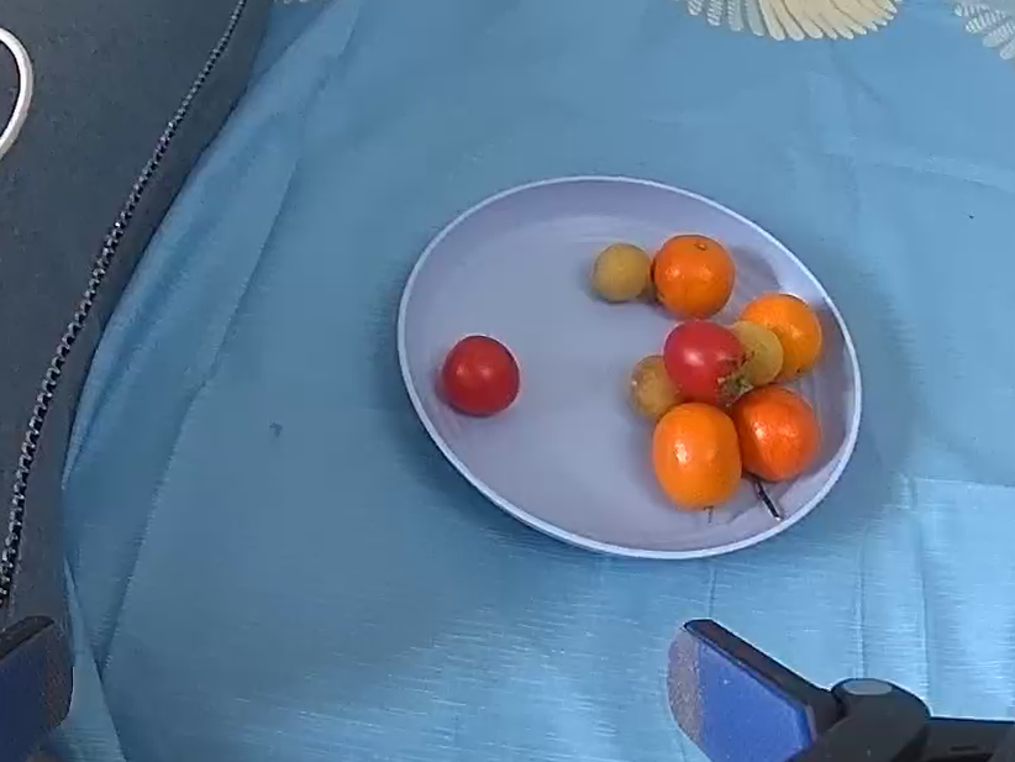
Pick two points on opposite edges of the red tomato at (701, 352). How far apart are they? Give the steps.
True size ≈ 3.1 cm
Endpoints: (683, 400), (714, 323)
Apparent size = √((714 − 683)² + (400 − 323)²) = 83 px
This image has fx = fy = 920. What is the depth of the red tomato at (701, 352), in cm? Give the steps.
Distance from the camera = focal length × true size / apparent size = 920 × 3.1 / 83 = 34.4 cm
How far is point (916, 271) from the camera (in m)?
0.402
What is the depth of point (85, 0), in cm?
35.1
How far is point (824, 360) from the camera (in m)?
0.355
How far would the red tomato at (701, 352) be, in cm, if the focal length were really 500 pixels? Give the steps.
Distance from the camera = focal length × true size / apparent size = 500 × 3.1 / 83 = 18.7 cm
